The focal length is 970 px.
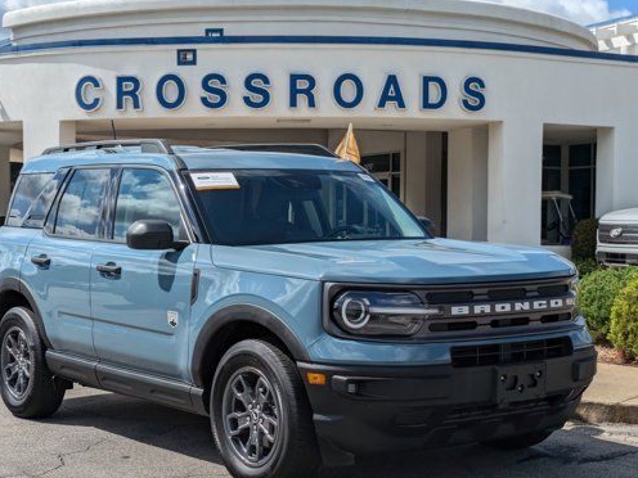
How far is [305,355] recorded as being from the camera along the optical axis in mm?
5057

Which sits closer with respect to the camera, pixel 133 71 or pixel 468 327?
pixel 468 327

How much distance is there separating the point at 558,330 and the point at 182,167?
102 inches

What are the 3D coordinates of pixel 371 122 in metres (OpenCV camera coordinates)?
(1.08, -2.42, 20.32)

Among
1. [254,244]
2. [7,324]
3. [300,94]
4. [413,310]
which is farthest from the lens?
[300,94]

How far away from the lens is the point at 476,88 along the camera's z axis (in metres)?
19.7

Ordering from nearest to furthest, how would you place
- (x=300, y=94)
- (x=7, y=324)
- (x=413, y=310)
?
(x=413, y=310) → (x=7, y=324) → (x=300, y=94)

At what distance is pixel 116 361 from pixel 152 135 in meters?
17.2

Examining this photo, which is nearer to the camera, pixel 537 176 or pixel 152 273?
pixel 152 273

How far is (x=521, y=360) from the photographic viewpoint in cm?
531

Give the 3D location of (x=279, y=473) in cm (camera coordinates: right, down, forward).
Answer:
(-21, 127, 520)

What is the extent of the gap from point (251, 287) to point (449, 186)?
57.7 feet

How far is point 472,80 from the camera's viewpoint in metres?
19.6

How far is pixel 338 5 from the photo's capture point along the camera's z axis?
69.4ft

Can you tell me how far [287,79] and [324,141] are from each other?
744 centimetres

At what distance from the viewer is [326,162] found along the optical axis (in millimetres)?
6989

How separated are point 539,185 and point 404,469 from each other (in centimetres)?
1539

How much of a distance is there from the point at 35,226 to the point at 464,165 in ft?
50.4

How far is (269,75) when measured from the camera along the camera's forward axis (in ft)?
63.0

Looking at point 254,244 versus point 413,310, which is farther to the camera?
point 254,244

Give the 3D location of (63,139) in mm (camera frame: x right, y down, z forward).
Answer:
(-5404, -2110, 20503)

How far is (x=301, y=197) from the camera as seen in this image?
6.49m

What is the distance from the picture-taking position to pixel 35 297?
7.21 metres
